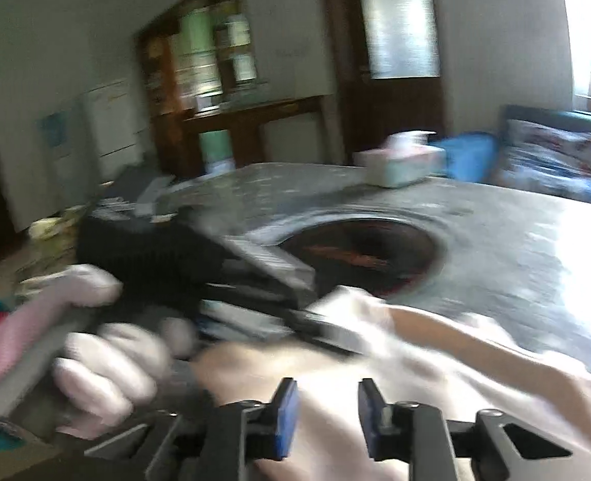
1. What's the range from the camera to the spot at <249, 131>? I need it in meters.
3.37 m
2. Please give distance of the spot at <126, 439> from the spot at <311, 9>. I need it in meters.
2.97 m
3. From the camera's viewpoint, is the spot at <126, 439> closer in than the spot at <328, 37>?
Yes
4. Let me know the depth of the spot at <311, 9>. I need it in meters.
2.45 m
